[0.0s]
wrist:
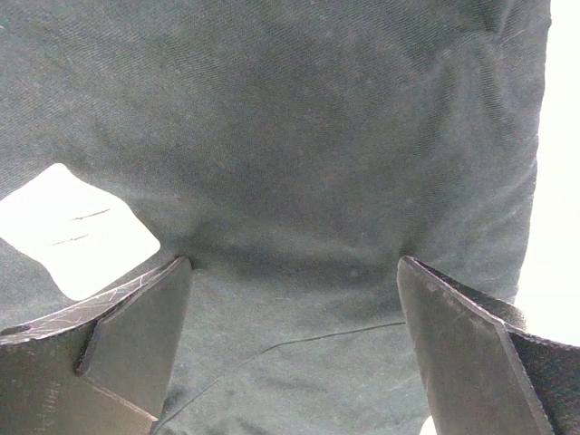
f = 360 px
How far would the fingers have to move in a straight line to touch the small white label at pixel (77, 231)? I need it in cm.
About 8.7 cm
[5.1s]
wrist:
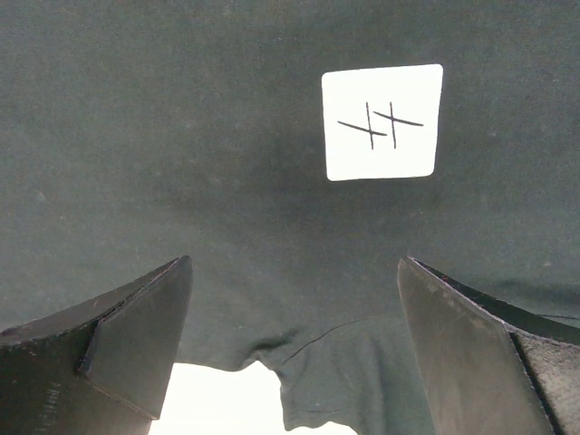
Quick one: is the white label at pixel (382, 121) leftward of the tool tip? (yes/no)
No
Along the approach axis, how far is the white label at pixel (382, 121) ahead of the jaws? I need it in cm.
About 5.5 cm
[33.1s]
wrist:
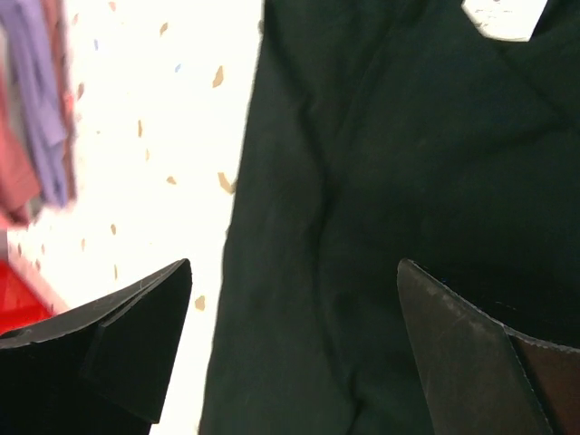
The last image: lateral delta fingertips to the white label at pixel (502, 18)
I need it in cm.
Right by 8.2 cm
